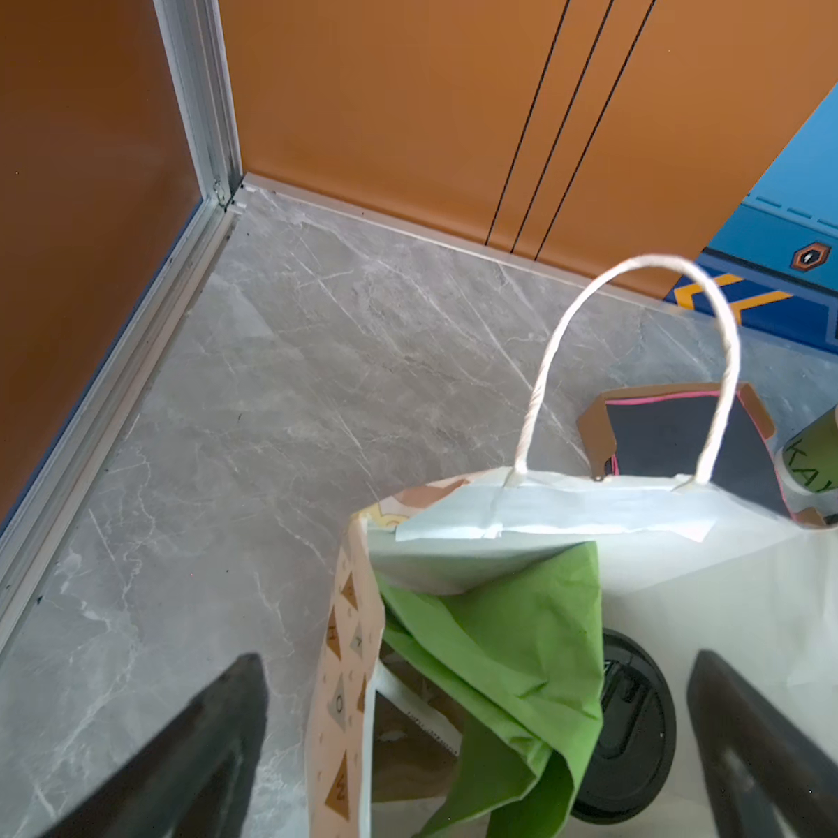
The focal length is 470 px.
Input: Is the dark box at pixel (675, 435) less than 0.2 metres from the gripper's fingertips? Write 1 for yes and 0 for no.
Output: 0
Input: Which horizontal and vertical shift centers the end effector on the round black lid at pixel (635, 732)?
Output: 0.083 metres right and 0.171 metres down.
Input: Would the hand remain short of the round black lid at pixel (635, 732) following a 0.05 metres forward move along its axis? Write 1 for yes and 0 for no.
Output: 1
